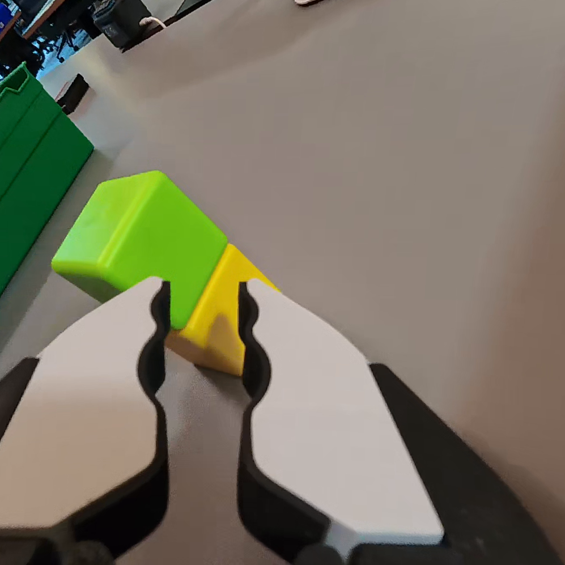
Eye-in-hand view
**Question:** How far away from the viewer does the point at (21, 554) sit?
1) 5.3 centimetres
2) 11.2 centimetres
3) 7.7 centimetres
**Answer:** 1

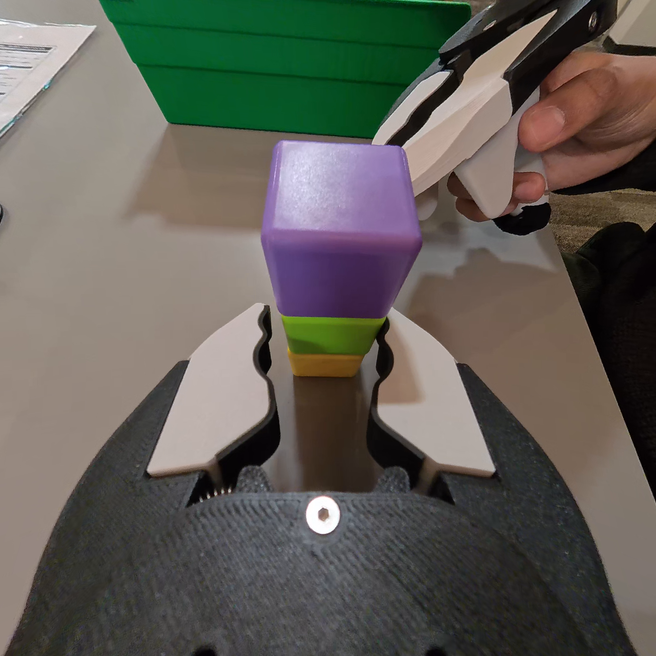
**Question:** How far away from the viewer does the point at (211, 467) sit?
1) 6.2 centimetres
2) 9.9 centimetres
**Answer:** 1

